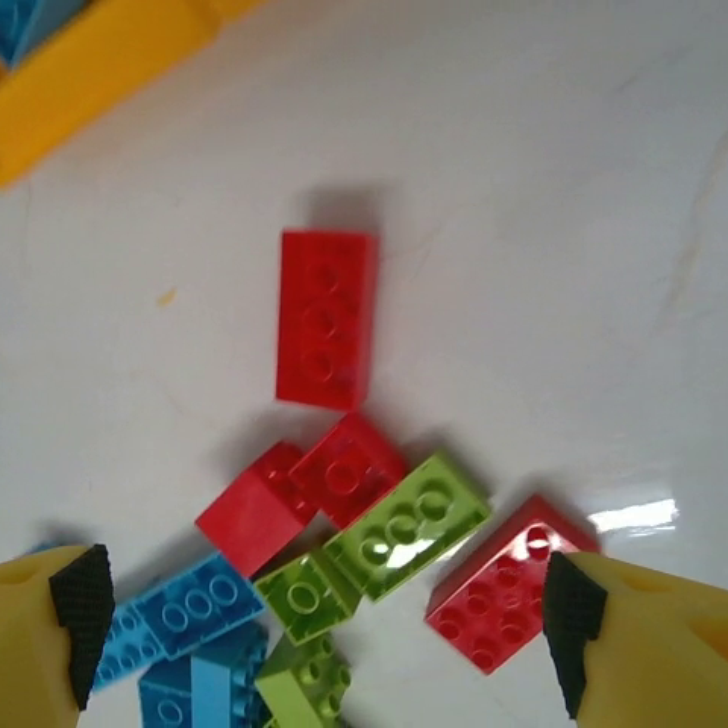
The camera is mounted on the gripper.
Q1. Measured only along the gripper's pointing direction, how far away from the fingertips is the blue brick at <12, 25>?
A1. 19.3 centimeters or so.

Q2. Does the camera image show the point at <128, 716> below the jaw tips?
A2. Yes.

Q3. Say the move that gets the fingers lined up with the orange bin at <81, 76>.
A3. That's 8.7 centimeters to the left and 6.9 centimeters up.

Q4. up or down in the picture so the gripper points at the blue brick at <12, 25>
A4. Camera frame says up.

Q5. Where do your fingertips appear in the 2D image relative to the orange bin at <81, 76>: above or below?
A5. The fingertips appear below the orange bin at <81, 76> in the 2D image.

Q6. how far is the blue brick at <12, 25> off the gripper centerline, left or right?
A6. 12.2 centimeters to the left, roughly.

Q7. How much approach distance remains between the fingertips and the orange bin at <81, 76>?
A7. I'd say 16.2 centimeters.

